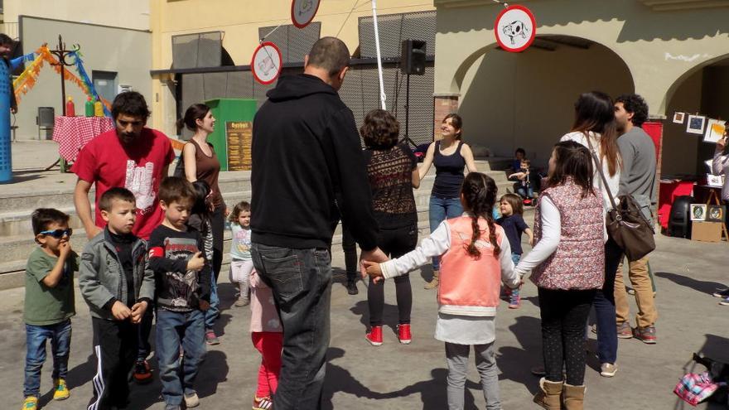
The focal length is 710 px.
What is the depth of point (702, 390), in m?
4.531
